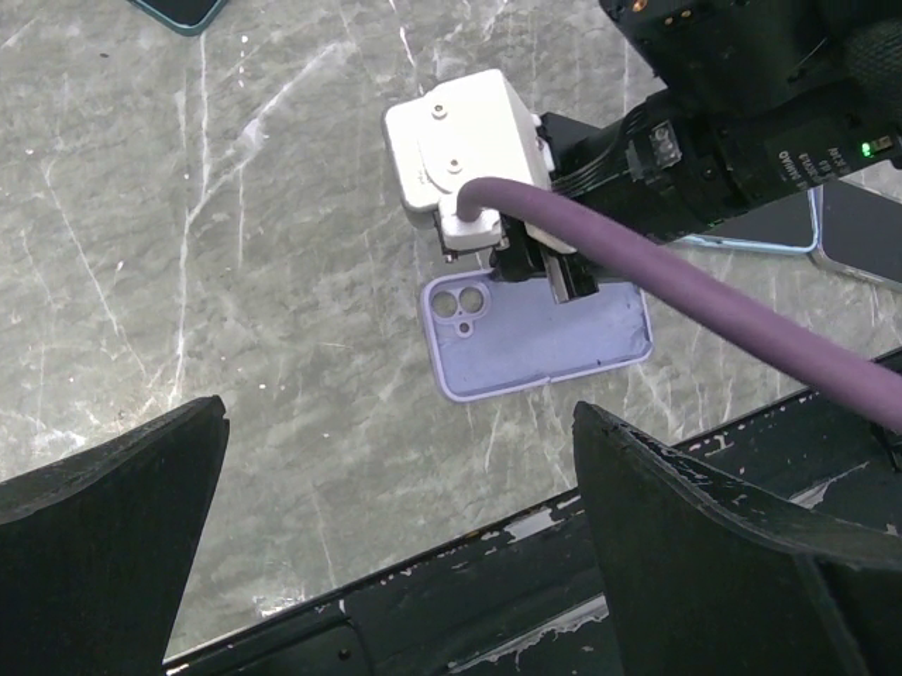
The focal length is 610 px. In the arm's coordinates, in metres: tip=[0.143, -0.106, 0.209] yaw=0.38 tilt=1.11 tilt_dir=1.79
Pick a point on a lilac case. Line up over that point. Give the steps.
Lilac case: at (512, 341)
Spot straight below the gripper: (297, 440)
Gap right in the picture ≈ 0.130 m
Gap up in the picture ≈ 0.063 m
Picture right, in the arm's axes = (cos(yaw), sin(yaw)) = (cos(0.38), sin(0.38)) = (0.929, 0.371)
Picture up, in the arm's axes = (-sin(yaw), cos(yaw)) = (-0.371, 0.929)
Move = gap right · picture right + gap up · picture up = 0.130 · (0.929, 0.371) + 0.063 · (-0.371, 0.929) = (0.097, 0.107) m
Target = tip + move = (0.143, -0.106) + (0.097, 0.107) = (0.240, 0.001) m
Length of the move = √(0.097² + 0.107²) = 0.144 m
Lined up already (within 0.02 m)? 0.144 ≥ 0.02, so no
